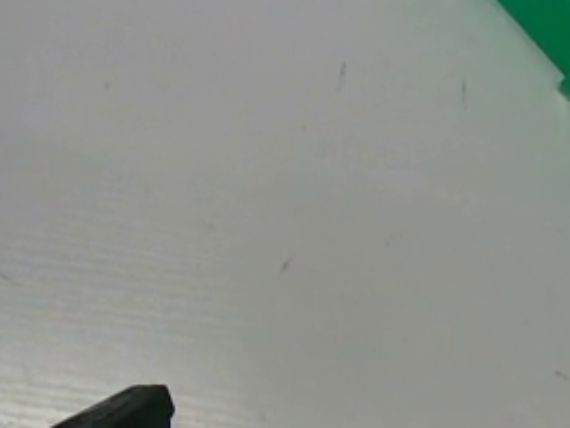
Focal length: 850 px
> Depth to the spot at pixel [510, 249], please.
I'd estimate 16.3 inches.
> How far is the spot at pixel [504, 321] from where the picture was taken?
Depth: 15.8 inches.
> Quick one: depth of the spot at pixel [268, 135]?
16.4 inches, roughly.
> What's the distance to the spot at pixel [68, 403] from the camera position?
14.3 inches, roughly.
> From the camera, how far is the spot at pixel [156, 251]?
It's roughly 15.4 inches from the lens.
